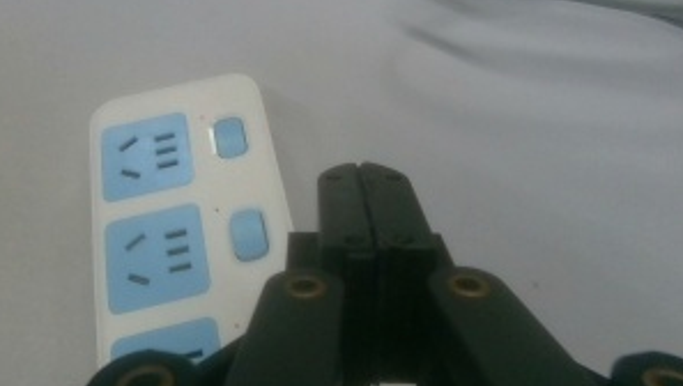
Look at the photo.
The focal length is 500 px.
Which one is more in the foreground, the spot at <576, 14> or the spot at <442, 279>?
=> the spot at <442, 279>
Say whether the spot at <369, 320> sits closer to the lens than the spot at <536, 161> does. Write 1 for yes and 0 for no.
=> 1
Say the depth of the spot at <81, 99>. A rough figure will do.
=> roughly 0.23 metres
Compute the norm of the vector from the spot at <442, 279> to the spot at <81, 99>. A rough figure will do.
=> roughly 0.22 metres
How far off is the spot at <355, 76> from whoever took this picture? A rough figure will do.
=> roughly 0.24 metres
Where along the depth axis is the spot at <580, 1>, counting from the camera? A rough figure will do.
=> roughly 0.25 metres
